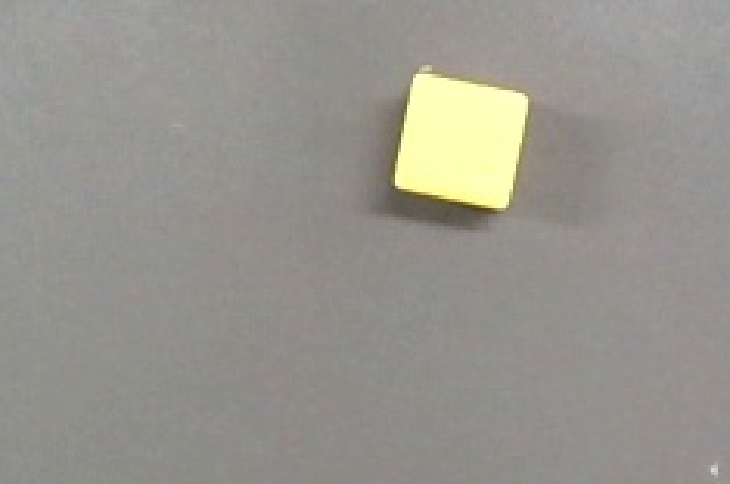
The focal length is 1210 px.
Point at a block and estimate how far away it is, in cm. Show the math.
Pixel: (467, 128)
Edge pixels: (405, 129), (521, 152)
Span in pixels = √((521 - 405)² + (152 - 129)²) = 118 px
Physical span ≈ 5.0 cm
Distance from the camera = focal length × physical span / span in pixels = 1210 × 5.0 / 118 = 51.3 cm
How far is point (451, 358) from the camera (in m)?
0.574
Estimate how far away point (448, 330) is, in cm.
57.1
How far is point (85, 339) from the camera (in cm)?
57.6
